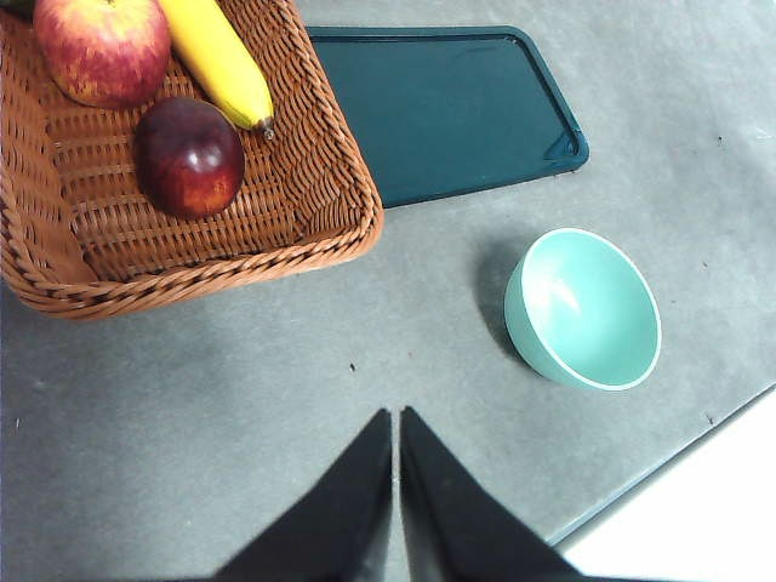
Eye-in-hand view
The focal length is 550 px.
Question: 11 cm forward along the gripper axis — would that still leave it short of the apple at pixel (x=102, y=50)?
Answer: yep

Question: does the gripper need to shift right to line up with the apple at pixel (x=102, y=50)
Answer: nope

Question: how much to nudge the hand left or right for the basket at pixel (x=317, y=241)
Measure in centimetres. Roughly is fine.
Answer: left: 5 cm

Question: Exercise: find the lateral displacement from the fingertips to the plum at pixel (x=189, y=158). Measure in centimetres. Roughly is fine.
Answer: left: 11 cm

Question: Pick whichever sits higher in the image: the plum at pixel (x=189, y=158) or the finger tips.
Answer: the plum at pixel (x=189, y=158)

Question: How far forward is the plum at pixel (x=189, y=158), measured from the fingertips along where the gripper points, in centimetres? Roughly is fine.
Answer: around 19 cm

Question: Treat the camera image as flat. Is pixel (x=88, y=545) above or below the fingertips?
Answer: below

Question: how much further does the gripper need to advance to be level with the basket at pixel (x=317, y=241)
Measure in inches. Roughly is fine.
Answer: around 8 in

